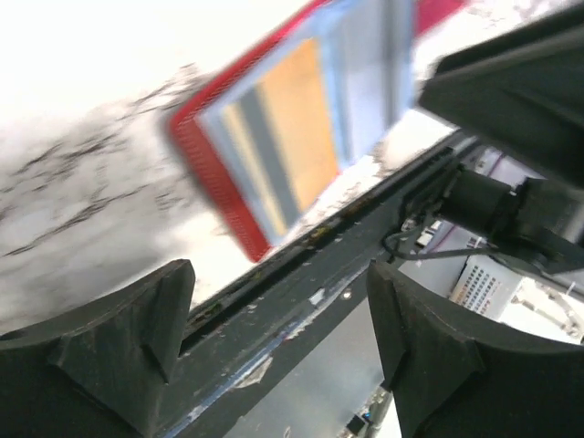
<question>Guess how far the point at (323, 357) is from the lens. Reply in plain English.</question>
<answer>I'd estimate 37.7 centimetres.</answer>
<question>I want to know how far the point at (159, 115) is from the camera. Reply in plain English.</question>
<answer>Estimated at 12.4 centimetres.</answer>
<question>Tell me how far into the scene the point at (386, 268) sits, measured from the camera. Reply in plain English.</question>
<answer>The point at (386, 268) sits about 12.9 centimetres away.</answer>
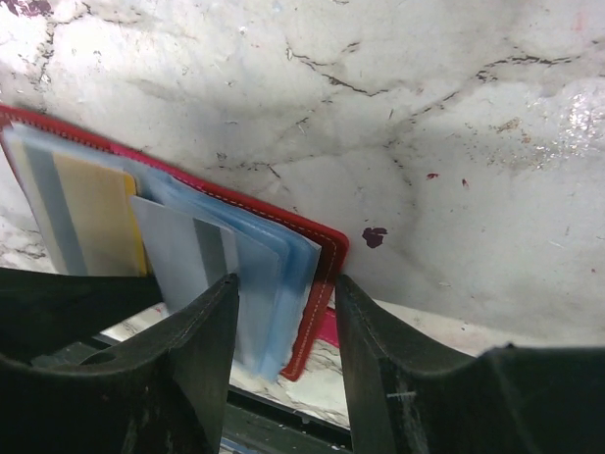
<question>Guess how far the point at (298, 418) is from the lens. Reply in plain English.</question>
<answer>I'd estimate 24.5 centimetres.</answer>
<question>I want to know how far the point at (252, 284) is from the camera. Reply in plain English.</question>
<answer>Estimated at 15.4 centimetres.</answer>
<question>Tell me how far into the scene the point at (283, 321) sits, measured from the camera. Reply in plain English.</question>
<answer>The point at (283, 321) sits about 16.1 centimetres away.</answer>
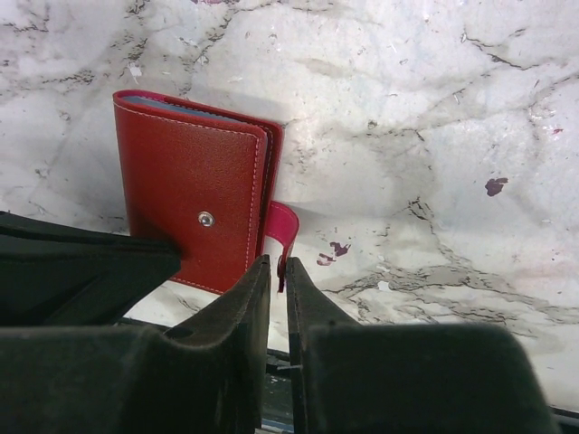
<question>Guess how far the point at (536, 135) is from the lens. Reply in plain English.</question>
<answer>I'd estimate 14.1 centimetres.</answer>
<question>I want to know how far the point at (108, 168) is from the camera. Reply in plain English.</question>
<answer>Estimated at 19.6 centimetres.</answer>
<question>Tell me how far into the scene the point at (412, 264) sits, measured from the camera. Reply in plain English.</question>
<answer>The point at (412, 264) sits about 18.4 centimetres away.</answer>
